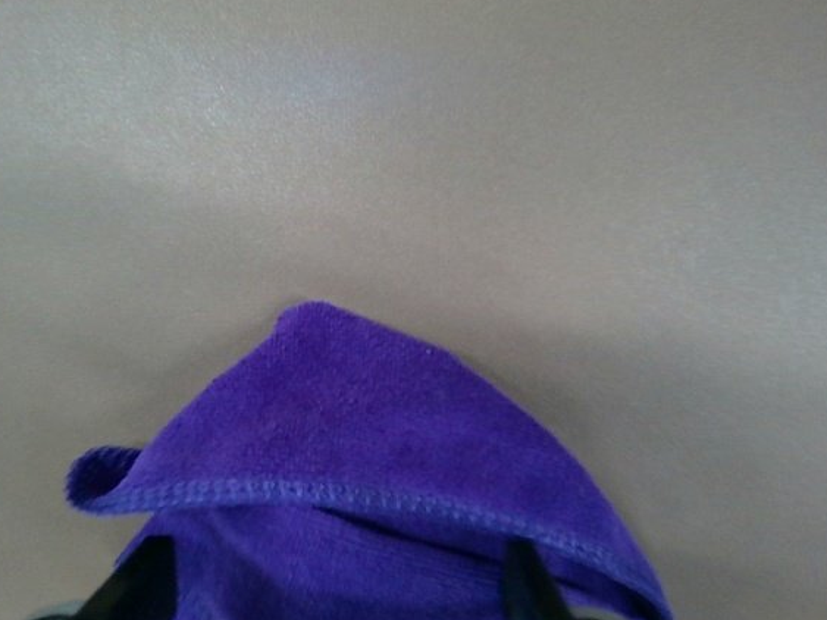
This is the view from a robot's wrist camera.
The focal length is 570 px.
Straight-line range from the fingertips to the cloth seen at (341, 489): 4.8 centimeters.
